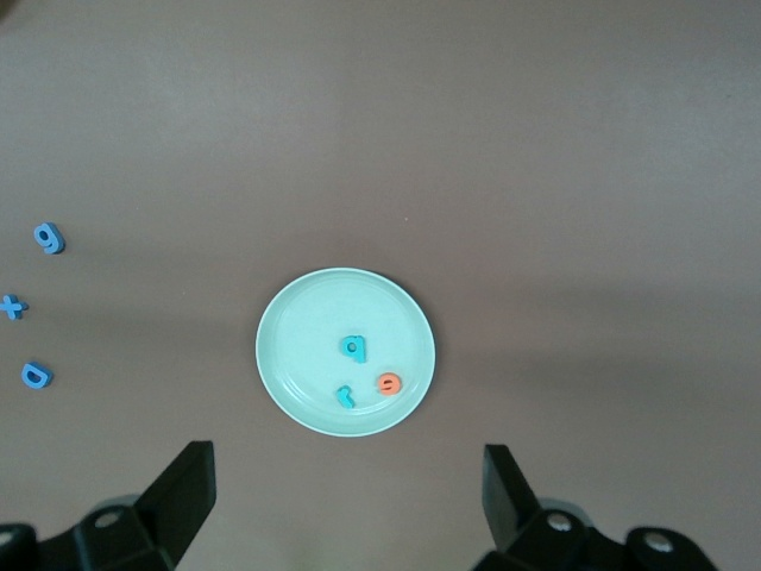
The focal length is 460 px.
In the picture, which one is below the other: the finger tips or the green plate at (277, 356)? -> the finger tips
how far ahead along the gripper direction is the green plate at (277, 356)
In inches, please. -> 14.2 inches
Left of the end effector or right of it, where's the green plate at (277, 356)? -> left
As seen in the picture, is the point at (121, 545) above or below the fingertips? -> below
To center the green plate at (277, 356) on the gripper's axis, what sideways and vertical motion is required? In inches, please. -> left 4.2 inches, then down 2.4 inches
